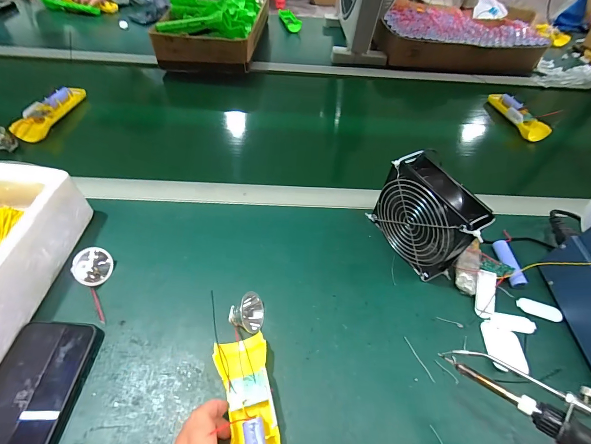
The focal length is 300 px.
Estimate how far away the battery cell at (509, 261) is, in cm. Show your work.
Edge pixels: (498, 240), (520, 285)
True size ≈ 7.0 cm
Size in pixels = √((520 − 498)² + (285 − 240)²) = 50 px
Distance = focal length × true size / size in pixels = 300 × 7.0 / 50 = 42.0 cm
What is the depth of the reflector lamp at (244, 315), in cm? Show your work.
Edge pixels: (249, 291), (249, 334)
True size ≈ 4.9 cm
Size in pixels = 334 − 291 = 43 px
Distance = focal length × true size / size in pixels = 300 × 4.9 / 43 = 34.2 cm
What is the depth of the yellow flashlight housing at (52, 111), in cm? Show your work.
Edge pixels: (20, 140), (73, 87)
True size ≈ 14.1 cm
Size in pixels = √((73 − 20)² + (140 − 87)²) = 75 px
Distance = focal length × true size / size in pixels = 300 × 14.1 / 75 = 56.4 cm
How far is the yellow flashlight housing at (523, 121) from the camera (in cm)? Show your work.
Edge pixels: (489, 94), (544, 139)
True size ≈ 15.4 cm
Size in pixels = √((544 − 489)² + (139 − 94)²) = 71 px
Distance = focal length × true size / size in pixels = 300 × 15.4 / 71 = 65.1 cm
